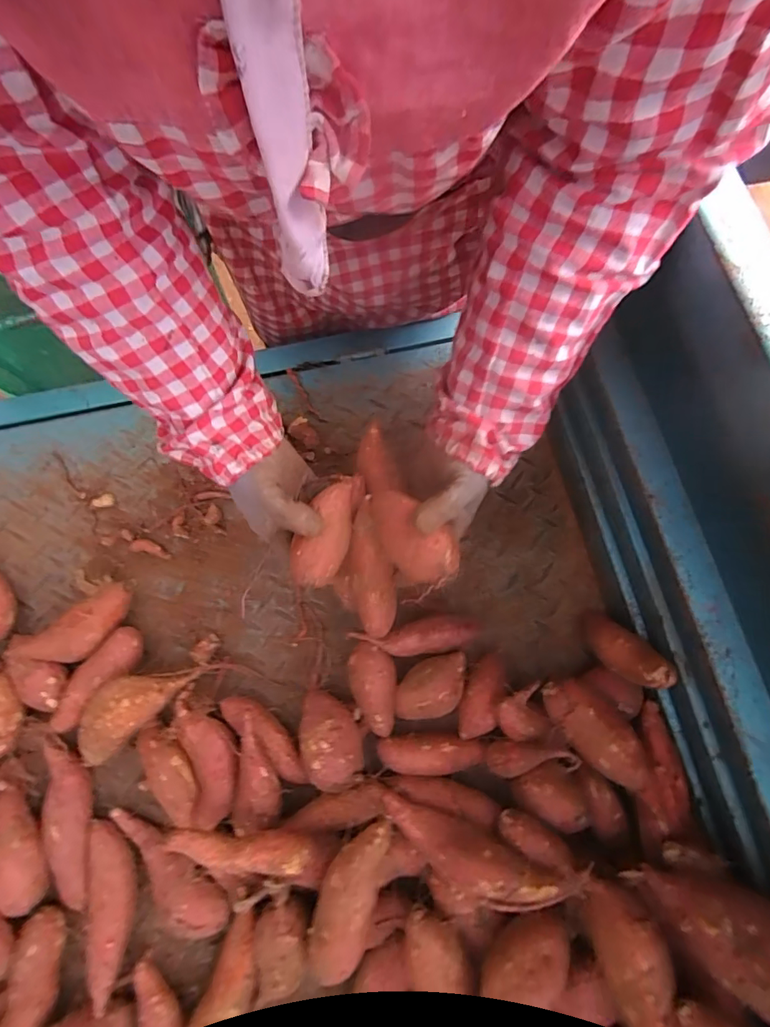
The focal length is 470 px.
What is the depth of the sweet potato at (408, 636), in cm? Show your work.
Edge pixels: (360, 641), (473, 622)
True size: about 12.0 cm
Apparent size = sqrt((473 - 360)^2 + (641 - 622)^2) = 115 px
Depth = focal length * true size / apparent size = 470 * 12.0 / 115 = 49.0 cm
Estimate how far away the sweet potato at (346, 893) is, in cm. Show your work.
Edge pixels: (372, 823), (327, 988)
True size: about 14.5 cm
Apparent size = sqrt((372 - 327)^2 + (988 - 823)^2) = 171 px
Depth = focal length * true size / apparent size = 470 * 14.5 / 171 = 39.9 cm
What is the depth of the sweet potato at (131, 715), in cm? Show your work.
Edge pixels: (88, 767), (197, 667)
True size: about 14.4 cm
Apparent size = sqrt((197 - 88)^2 + (767 - 667)^2) = 148 px
Depth = focal length * true size / apparent size = 470 * 14.4 / 148 = 45.7 cm
